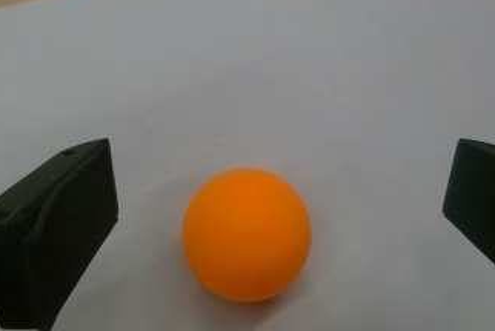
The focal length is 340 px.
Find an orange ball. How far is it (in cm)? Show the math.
Position in the image: (246, 234)
Edges: (246, 168), (246, 302)
Size in pixels = 302 - 168 = 134 px
Actual size ~ 4.0 cm
Distance = focal length * actual size / size in pixels = 340 * 4.0 / 134 = 10.1 cm
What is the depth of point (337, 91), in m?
0.18
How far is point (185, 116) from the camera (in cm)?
15.7
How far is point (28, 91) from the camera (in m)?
0.16
